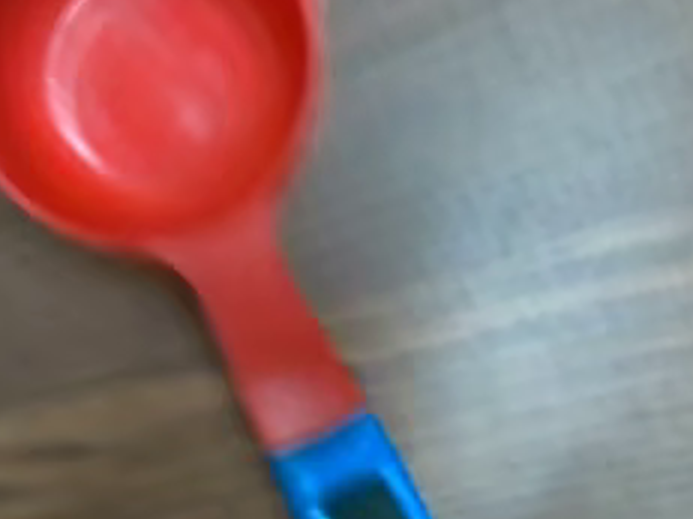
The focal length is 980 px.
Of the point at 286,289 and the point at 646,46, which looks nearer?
the point at 286,289

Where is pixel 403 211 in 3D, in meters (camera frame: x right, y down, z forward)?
(0.012, -0.010, 0.200)

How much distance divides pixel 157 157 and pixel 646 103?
99 mm

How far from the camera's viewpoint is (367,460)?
17.8cm

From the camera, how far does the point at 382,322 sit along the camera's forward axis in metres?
0.198

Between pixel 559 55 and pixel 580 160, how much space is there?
2.2 centimetres

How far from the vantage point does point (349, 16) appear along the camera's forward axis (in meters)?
0.205

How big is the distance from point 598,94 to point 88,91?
0.333 feet

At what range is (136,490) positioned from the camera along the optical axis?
19.7 cm

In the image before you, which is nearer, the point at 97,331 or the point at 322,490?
the point at 322,490

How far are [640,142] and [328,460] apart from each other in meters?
0.091

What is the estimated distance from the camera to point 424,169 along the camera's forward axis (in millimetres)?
201

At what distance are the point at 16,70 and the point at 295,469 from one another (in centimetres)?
8.9

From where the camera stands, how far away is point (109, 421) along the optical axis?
199 mm

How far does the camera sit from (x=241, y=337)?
17.6cm

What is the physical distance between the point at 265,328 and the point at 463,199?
5.2cm

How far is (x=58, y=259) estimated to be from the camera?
20.2 centimetres

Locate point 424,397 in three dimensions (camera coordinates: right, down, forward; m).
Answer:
(0.016, 0.028, 0.196)

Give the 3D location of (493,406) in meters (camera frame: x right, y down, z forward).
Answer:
(0.030, 0.030, 0.195)

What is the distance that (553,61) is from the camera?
0.662 ft
